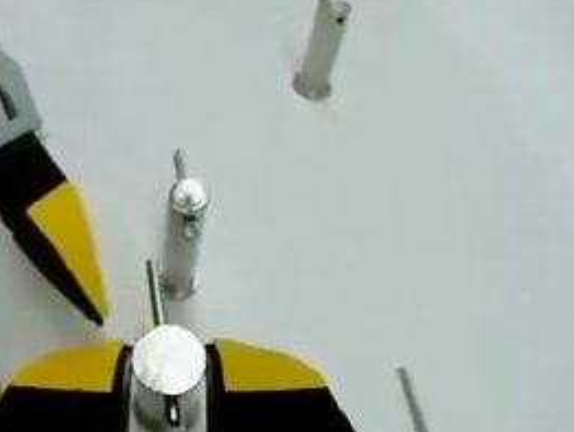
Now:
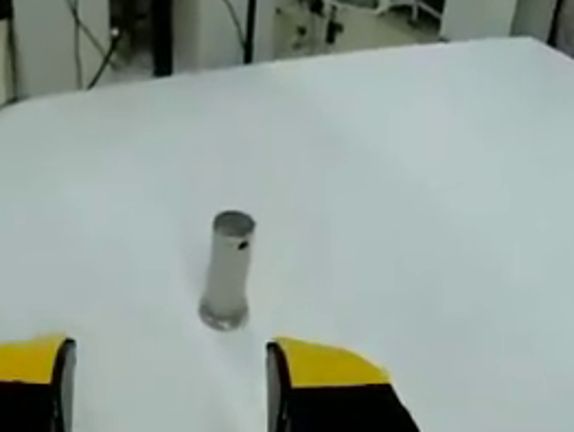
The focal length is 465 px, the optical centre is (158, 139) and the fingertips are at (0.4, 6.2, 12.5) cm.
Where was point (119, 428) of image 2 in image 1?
[218, 187]
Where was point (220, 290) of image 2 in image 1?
[313, 64]
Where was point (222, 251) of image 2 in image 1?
[322, 23]
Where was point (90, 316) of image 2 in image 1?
[197, 93]
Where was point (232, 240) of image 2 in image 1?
[333, 10]
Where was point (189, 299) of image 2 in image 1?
[284, 78]
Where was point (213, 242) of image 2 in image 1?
[315, 17]
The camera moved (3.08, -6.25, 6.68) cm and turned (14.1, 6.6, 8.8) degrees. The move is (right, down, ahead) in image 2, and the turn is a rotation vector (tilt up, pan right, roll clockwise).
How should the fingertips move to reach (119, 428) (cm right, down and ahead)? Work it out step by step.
Match in image 1: (218, 187)
Lens distortion: too large to triangulate
Estimated depth ≈ 17.8 cm
Right of the camera ≈ -1.7 cm
Down from the camera ≈ 12.9 cm
From the fingertips = (right, down, depth) - fingertips = (-1.7, 12.9, 17.8) - (0.4, 6.2, 12.5) = (-2.1, 6.7, 5.3) cm
Between the fingers? no
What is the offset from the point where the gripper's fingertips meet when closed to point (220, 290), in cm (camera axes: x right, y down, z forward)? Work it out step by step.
Match in image 1: (313, 64)
Lens distortion: too large to triangulate
Estimated depth ≈ 21.7 cm
Right of the camera ≈ 3.0 cm
Down from the camera ≈ 7.4 cm
From the fingertips = (right, down, depth) - fingertips = (3.0, 7.4, 21.7) - (0.4, 6.2, 12.5) = (2.6, 1.2, 9.2) cm
Between the fingers? no
